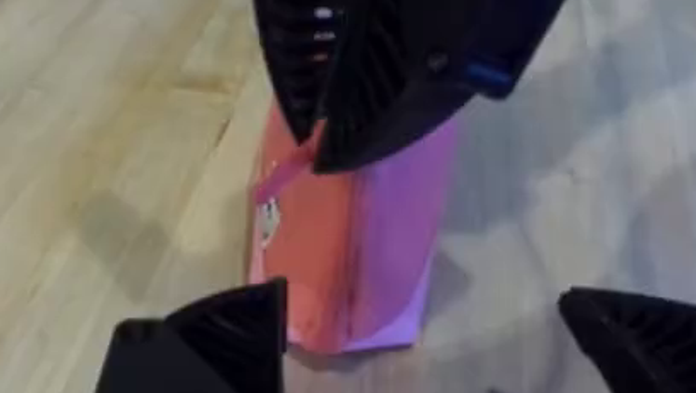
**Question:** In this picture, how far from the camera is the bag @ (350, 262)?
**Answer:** approx. 9.4 in

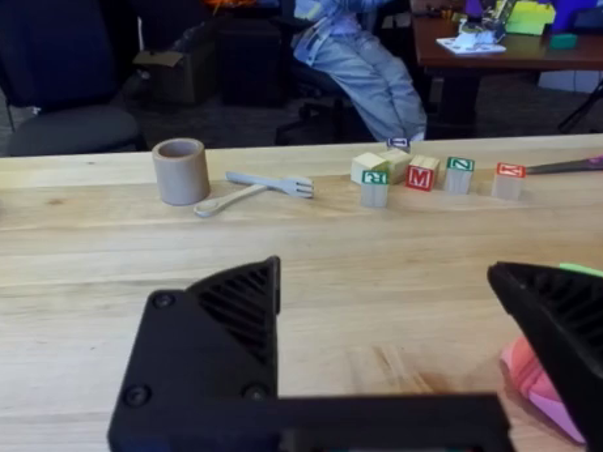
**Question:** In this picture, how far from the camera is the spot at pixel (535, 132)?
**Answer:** approx. 101.1 in

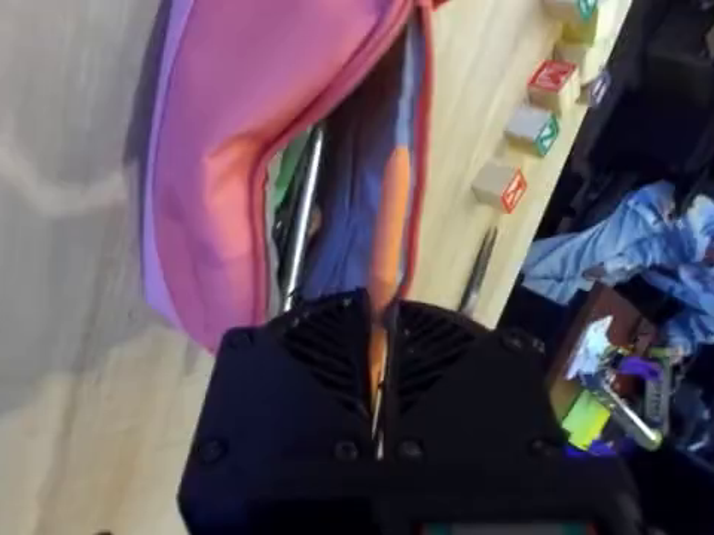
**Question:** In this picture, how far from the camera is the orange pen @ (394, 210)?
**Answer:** approx. 7.2 in

